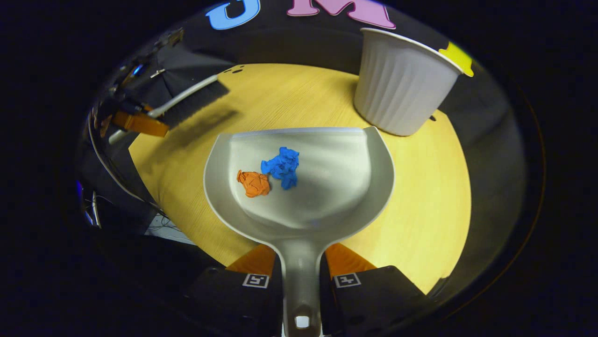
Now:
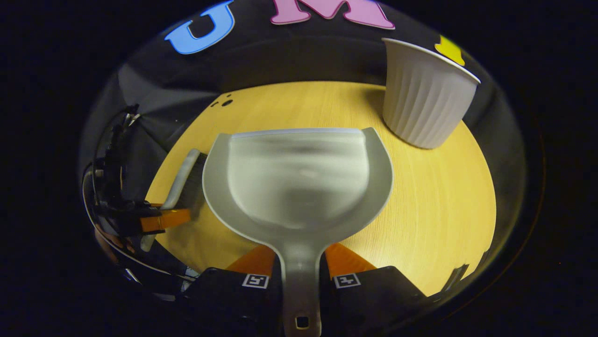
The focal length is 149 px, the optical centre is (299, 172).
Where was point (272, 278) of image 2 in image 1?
on the gripper
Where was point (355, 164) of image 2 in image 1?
moved
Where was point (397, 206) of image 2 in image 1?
hidden
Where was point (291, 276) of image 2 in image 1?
on the gripper
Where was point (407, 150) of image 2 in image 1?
hidden
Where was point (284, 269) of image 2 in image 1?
on the gripper
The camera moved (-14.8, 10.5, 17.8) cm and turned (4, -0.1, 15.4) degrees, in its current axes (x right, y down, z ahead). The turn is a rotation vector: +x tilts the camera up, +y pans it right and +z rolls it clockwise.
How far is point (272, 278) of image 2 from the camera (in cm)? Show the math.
In image 1: it moves with the camera, so can't triangulate
Depth by eye ≈ 6.8 cm
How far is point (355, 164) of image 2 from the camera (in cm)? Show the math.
In image 1: it moved, so can't triangulate
Depth by eye ≈ 16.7 cm
